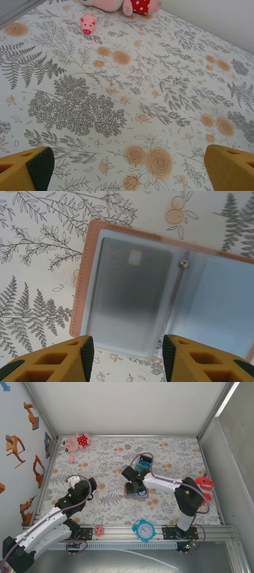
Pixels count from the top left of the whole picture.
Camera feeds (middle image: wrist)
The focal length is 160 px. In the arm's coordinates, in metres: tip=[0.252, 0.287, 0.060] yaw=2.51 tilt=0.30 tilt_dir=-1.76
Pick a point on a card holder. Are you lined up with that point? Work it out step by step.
Card holder: at (166, 294)
Spot straight below the gripper: (134, 316)
Gap right in the picture ≈ 0.027 m
Gap up in the picture ≈ 0.019 m
Picture right, in the arm's axes = (cos(yaw), sin(yaw)) = (cos(2.51), sin(2.51)) = (-0.807, 0.590)
Picture up, in the arm's axes = (-sin(yaw), cos(yaw)) = (-0.590, -0.807)
Move = gap right * picture right + gap up * picture up = 0.027 * (-0.807, 0.590) + 0.019 * (-0.590, -0.807) = (-0.033, 0.001) m
Target = tip + move = (0.252, 0.287) + (-0.033, 0.001) = (0.219, 0.288) m
Distance to move = sqrt((-0.033)^2 + 0.001^2) = 0.033 m
Lined up (within 0.02 m)? 0.033 >= 0.02, so no
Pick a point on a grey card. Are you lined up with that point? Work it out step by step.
Grey card: at (133, 290)
Spot straight below the gripper: (134, 316)
Gap right in the picture ≈ 0.000 m
Gap up in the picture ≈ 0.024 m
Picture right, in the arm's axes = (cos(yaw), sin(yaw)) = (cos(2.51), sin(2.51)) = (-0.807, 0.590)
Picture up, in the arm's axes = (-sin(yaw), cos(yaw)) = (-0.590, -0.807)
Move = gap right * picture right + gap up * picture up = 0.000 * (-0.807, 0.590) + 0.024 * (-0.590, -0.807) = (-0.014, -0.019) m
Target = tip + move = (0.252, 0.287) + (-0.014, -0.019) = (0.238, 0.268) m
Distance to move = sqrt((-0.014)^2 + (-0.019)^2) = 0.024 m
Lined up (within 0.02 m)? 0.024 >= 0.02, so no
